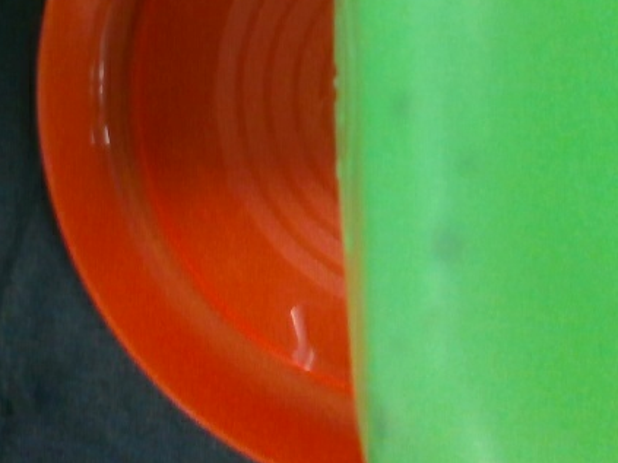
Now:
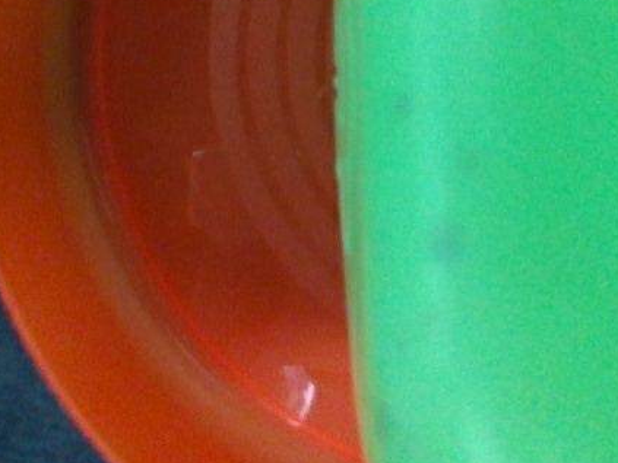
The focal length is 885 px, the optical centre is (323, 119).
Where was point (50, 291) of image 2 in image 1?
[108, 263]
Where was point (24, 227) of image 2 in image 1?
[89, 218]
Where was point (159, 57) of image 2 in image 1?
[182, 94]
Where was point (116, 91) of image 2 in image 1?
[151, 119]
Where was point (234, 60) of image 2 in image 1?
[236, 96]
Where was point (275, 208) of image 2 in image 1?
[267, 203]
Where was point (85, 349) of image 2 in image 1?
[134, 304]
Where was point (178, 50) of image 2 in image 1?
[196, 89]
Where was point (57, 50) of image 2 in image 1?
[110, 91]
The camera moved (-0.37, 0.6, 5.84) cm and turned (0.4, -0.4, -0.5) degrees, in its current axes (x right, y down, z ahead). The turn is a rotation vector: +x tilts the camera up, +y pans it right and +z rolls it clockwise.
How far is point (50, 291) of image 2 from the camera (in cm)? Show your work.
Match in image 1: (108, 263)
Lens distortion: small
Corrected for the turn = (108, 263) rotated by (-0.4, 0.4, 0.5) degrees = (113, 267)
Parallax in x = 113 - 50 = 63 px
Pixels from centre = 113 - 323 = -210 px
Depth = (focal length * move right - pixels from centre * move ahead) / parallax = (885 * (-0.37) - (-210) * 5.84) / 63 = (-327.45 - (-1226.4)) / 63 = 898.95 / 63 = 14.3 cm
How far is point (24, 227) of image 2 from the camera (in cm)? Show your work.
Match in image 1: (89, 218)
Lens distortion: small
Corrected for the turn = (89, 218) rotated by (-0.4, 0.4, 0.5) degrees = (95, 222)
Parallax in x = 95 - 24 = 71 px
Pixels from centre = 95 - 323 = -228 px
Depth = (focal length * move right - pixels from centre * move ahead) / parallax = (885 * (-0.37) - (-228) * 5.84) / 71 = (-327.45 - (-1331.52)) / 71 = 1004.07 / 71 = 14.1 cm
